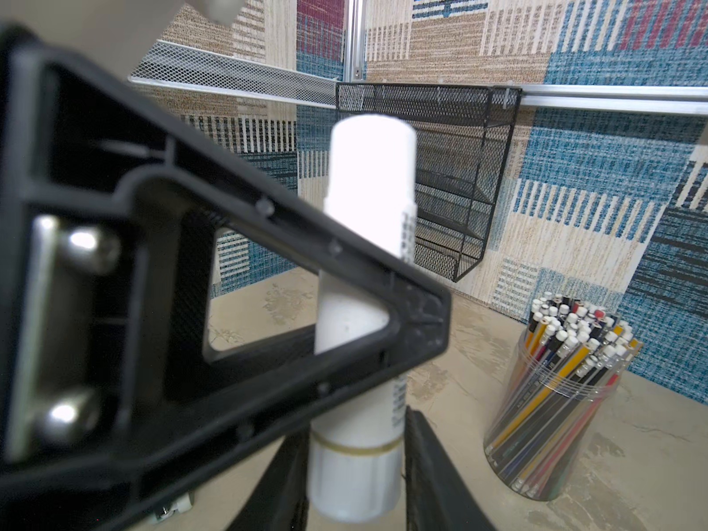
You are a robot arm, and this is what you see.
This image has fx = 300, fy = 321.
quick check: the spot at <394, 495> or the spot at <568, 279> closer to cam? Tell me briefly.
Looks like the spot at <394, 495>.
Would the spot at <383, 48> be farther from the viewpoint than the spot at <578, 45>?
Yes.
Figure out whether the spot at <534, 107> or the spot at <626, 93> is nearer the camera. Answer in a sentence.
The spot at <626, 93> is nearer the lens.
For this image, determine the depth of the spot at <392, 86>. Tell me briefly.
Somewhere near 0.575 metres.
